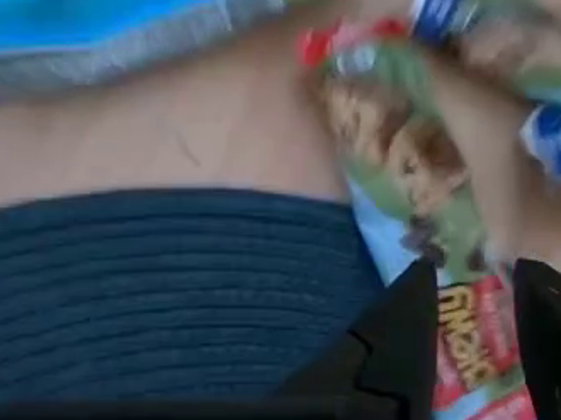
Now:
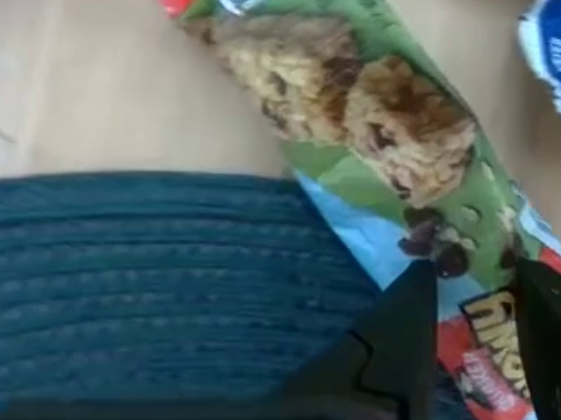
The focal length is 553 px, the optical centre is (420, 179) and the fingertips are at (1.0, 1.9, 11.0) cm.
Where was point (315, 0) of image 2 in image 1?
[392, 81]
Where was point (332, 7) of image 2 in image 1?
[400, 87]
